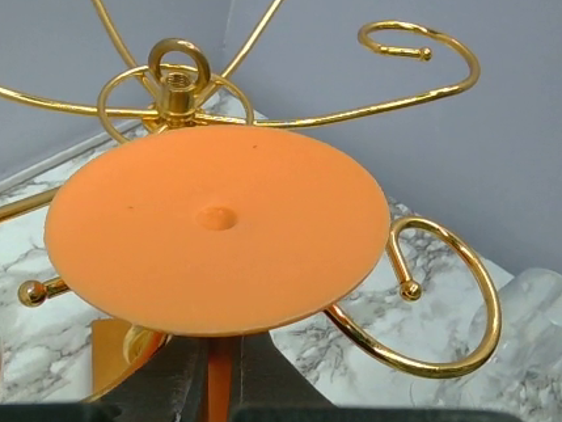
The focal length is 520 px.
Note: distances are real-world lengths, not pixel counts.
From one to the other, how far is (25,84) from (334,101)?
0.413 metres

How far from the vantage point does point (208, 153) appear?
0.132 meters

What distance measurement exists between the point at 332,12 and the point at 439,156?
23.9 centimetres

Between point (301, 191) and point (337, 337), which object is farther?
point (337, 337)

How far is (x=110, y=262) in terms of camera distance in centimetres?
9.9

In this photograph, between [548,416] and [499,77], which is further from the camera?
[499,77]

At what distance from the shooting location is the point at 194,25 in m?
0.731

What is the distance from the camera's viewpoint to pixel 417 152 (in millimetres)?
722

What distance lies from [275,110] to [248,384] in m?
0.760

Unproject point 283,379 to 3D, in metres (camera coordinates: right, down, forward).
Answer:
(0.000, 0.029, 0.087)

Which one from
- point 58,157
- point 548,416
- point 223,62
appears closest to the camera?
point 548,416

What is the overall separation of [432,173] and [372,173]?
9.0cm

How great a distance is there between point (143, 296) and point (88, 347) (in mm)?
402

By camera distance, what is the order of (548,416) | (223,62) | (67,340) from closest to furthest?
(67,340) → (548,416) → (223,62)

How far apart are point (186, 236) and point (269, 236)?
0.017 meters

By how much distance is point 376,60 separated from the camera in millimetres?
697

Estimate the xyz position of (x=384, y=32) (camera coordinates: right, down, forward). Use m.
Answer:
(0.130, -0.226, 0.675)

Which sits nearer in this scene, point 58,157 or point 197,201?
point 197,201

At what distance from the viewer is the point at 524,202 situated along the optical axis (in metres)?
0.671

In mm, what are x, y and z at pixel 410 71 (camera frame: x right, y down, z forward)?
(164, -177, 678)

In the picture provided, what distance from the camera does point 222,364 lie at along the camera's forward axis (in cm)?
11.0

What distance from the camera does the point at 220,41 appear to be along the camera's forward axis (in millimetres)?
809

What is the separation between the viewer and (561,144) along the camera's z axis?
2.025 feet
